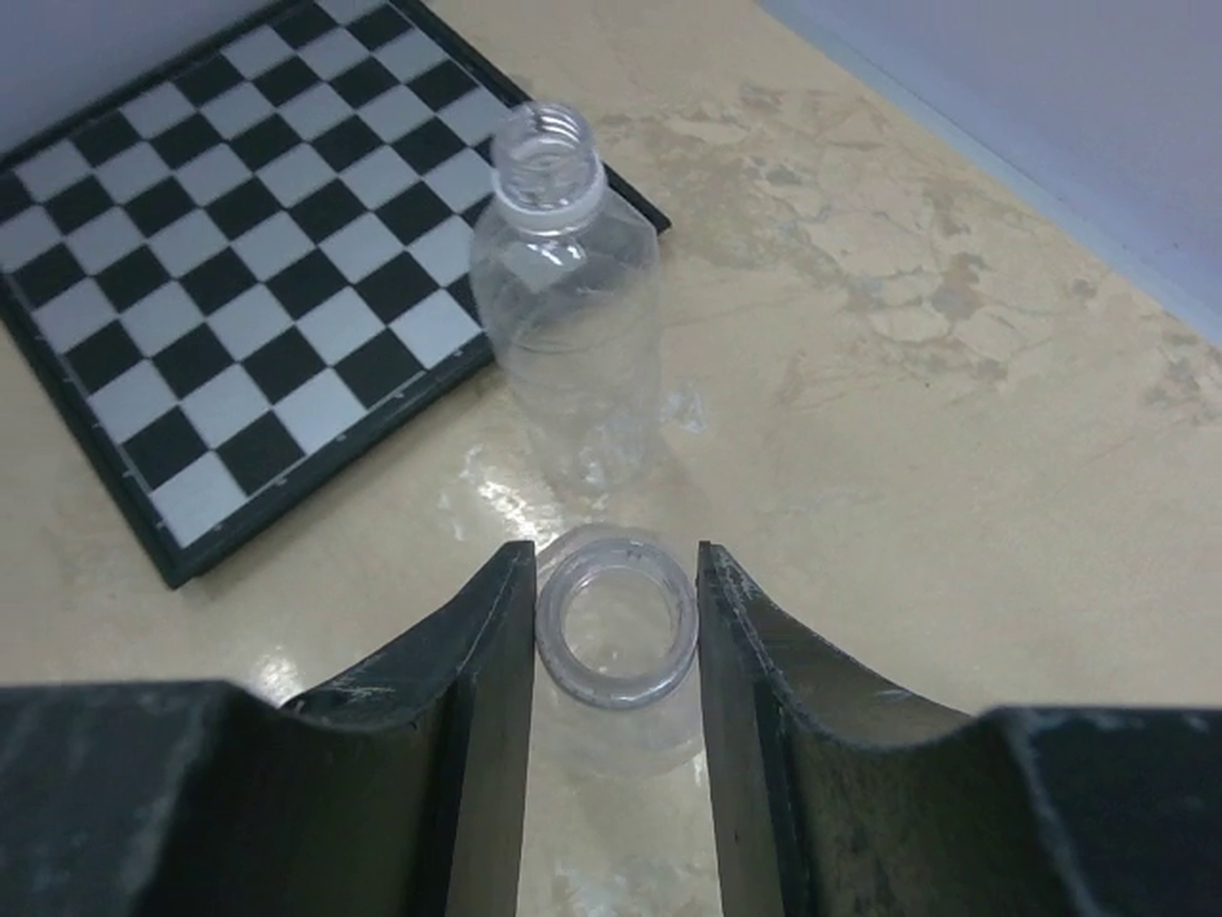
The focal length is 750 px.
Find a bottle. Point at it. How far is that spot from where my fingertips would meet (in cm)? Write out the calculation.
Where the fingertips would meet: pixel (618, 560), depth ≈ 14.9 cm
Bottle: pixel (562, 249), depth ≈ 22.2 cm
Ahead = object depth − fingertip depth = 22.2 − 14.9 = 7.3 cm
Right of the fingertips ≈ -1.7 cm
Down from the fingertips ≈ -8.3 cm
Distance = √(ahead² + right² + down²) = √(7.3² + (-1.7)² + (-8.3)²) = 11.2 cm
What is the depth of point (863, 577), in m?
0.363
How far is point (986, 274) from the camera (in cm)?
42.7
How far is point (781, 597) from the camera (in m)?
0.360
